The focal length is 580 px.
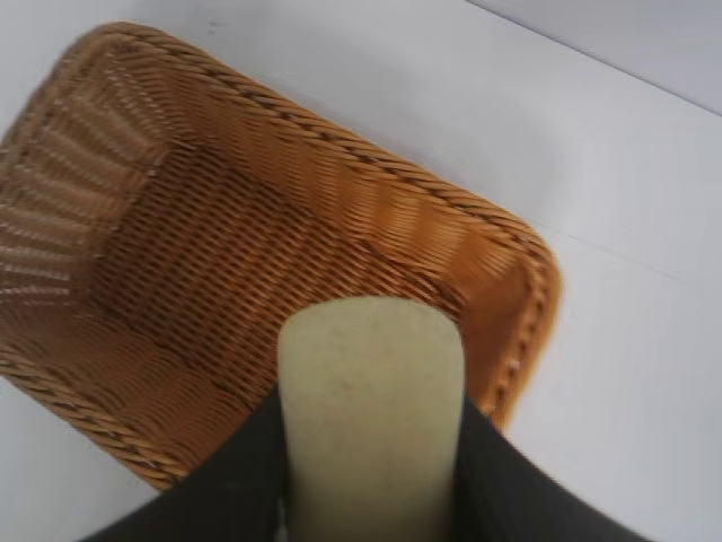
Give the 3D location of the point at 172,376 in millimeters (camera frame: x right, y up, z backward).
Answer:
(-104, -64, -314)

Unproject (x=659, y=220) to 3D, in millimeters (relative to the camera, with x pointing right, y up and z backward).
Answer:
(173, 22, -342)

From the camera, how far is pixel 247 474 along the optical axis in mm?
78

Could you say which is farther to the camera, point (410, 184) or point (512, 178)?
point (512, 178)

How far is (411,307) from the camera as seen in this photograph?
3.52 inches

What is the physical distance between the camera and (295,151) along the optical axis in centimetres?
30.3

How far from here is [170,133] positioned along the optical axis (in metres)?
0.359

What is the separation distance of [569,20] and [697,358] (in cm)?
21.7

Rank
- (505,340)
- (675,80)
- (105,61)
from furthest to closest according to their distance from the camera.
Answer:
1. (675,80)
2. (105,61)
3. (505,340)

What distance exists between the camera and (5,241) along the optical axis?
30.6 centimetres

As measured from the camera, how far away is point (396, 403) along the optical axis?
0.084m

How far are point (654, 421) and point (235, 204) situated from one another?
0.881 ft

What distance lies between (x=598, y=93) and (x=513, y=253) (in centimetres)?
16.0

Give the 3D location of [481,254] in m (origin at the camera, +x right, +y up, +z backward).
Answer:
(0.057, 0.002, -0.283)

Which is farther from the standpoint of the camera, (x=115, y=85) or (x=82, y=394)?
(x=115, y=85)

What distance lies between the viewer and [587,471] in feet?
1.034

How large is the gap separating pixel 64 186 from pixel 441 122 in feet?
0.729

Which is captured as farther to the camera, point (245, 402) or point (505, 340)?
point (245, 402)

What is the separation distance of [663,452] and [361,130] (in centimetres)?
25.1

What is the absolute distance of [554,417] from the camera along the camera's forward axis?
32.2cm

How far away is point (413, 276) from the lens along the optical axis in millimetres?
335

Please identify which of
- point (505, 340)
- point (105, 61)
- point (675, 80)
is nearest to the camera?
point (505, 340)

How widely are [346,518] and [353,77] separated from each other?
32.6cm
